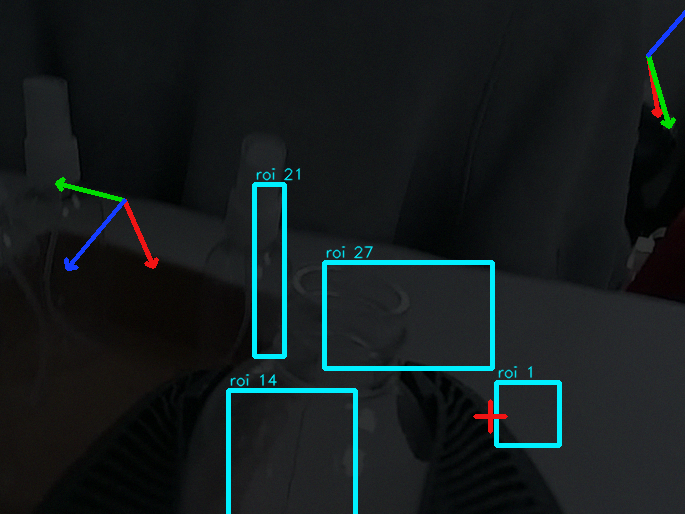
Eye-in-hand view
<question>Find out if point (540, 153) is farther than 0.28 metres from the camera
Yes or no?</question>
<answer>Yes.</answer>
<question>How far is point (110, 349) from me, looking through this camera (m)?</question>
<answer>0.346 metres.</answer>
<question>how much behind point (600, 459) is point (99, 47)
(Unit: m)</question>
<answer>0.116 metres.</answer>
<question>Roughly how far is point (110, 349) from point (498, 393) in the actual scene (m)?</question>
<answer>0.230 metres.</answer>
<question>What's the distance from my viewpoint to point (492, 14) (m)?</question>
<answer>0.432 metres.</answer>
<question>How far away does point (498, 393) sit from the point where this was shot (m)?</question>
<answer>0.379 metres.</answer>
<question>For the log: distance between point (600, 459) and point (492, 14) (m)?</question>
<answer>0.292 metres.</answer>
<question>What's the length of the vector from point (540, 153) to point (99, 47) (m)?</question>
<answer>0.346 metres.</answer>
